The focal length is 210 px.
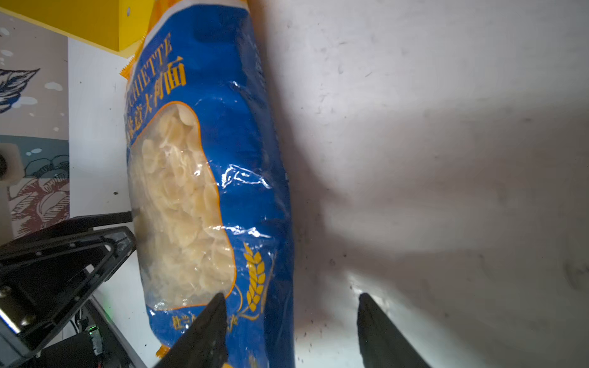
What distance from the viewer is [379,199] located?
106 millimetres

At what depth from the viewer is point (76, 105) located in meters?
0.43

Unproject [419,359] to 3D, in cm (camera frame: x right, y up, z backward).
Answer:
(3.6, -4.7, -6.1)

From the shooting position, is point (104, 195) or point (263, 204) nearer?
point (263, 204)

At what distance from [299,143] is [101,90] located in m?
0.40

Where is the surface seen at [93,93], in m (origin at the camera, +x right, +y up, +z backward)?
(-0.348, 0.146, -0.362)

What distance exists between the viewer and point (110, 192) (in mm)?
327

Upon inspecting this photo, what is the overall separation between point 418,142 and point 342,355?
0.12 meters

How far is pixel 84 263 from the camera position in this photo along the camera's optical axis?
0.15m

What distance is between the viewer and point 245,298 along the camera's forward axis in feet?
0.36

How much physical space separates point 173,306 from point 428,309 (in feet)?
0.53

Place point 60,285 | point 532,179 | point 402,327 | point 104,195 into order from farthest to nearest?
point 104,195 → point 60,285 → point 402,327 → point 532,179

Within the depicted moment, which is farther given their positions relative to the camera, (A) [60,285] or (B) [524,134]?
(A) [60,285]

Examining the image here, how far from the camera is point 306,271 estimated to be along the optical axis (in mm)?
133

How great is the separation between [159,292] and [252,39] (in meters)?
0.18

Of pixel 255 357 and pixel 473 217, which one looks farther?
pixel 255 357

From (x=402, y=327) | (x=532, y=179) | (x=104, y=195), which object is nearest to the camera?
(x=532, y=179)

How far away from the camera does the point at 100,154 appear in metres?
0.35

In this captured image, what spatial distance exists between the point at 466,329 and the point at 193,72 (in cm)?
17.4

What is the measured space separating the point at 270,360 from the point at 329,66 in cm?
14.3

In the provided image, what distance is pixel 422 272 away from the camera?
0.10 metres

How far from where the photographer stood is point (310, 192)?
0.13m

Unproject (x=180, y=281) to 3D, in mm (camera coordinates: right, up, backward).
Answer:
(-76, -60, -141)
